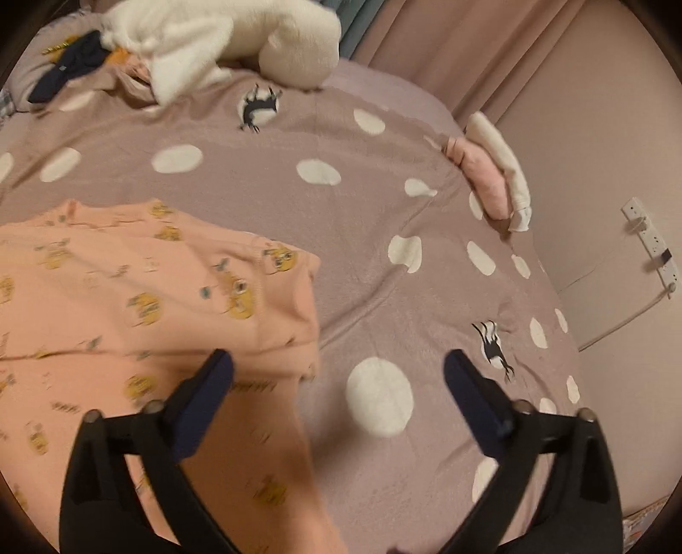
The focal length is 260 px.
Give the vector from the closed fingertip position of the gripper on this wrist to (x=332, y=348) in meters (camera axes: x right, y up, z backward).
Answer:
(-0.008, -0.024, -0.083)

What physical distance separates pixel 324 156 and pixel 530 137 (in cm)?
126.7

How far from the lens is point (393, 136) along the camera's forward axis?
0.430 metres

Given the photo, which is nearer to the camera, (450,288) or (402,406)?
(402,406)

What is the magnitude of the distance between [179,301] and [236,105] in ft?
1.137

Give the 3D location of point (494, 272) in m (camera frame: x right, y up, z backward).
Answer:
(0.276, 0.011, -0.419)

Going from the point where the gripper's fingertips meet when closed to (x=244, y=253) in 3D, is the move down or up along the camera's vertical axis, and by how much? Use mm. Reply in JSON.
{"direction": "up", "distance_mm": 53}

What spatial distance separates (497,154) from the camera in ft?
1.495

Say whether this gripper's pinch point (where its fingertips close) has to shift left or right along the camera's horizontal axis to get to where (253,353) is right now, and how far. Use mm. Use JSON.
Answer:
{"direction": "left", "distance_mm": 58}

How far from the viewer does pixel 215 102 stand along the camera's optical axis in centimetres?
31.2

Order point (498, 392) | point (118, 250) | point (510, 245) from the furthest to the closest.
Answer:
1. point (510, 245)
2. point (118, 250)
3. point (498, 392)

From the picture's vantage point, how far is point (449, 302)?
0.312 metres

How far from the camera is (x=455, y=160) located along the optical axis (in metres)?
0.493

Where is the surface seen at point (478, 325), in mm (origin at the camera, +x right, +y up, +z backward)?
(182, -64, -311)

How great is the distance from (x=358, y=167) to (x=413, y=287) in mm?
216

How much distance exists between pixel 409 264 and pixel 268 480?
10.66 inches

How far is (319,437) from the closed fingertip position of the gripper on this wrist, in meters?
0.090

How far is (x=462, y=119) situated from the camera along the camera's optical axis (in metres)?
1.156

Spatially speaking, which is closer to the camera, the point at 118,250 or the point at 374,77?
the point at 118,250

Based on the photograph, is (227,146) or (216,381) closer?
(216,381)

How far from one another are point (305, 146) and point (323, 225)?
0.165m

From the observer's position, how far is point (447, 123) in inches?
30.57

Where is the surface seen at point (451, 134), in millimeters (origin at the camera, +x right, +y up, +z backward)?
(366, 482, -726)

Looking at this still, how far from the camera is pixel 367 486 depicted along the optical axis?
153 mm

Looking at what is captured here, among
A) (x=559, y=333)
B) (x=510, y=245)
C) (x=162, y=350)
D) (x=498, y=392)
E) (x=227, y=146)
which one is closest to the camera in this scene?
(x=498, y=392)

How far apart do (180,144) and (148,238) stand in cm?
17.6

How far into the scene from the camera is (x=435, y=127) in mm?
670
